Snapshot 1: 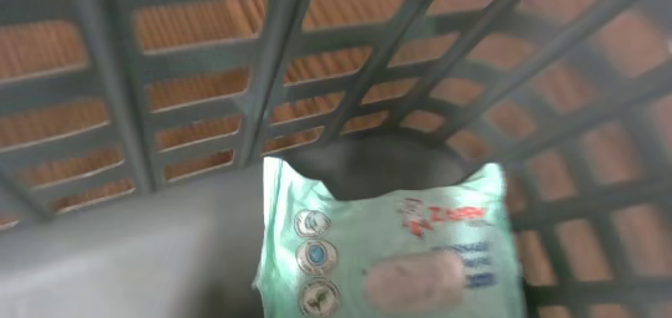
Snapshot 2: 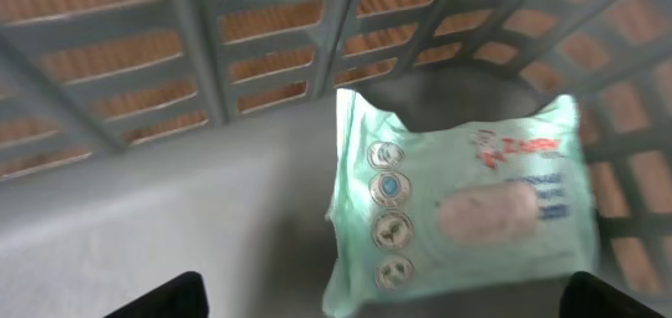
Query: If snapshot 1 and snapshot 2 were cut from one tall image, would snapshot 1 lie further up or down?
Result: Up
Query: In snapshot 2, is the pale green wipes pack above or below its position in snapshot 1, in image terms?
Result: Above
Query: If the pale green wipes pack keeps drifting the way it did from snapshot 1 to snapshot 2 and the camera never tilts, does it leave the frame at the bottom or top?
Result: Top
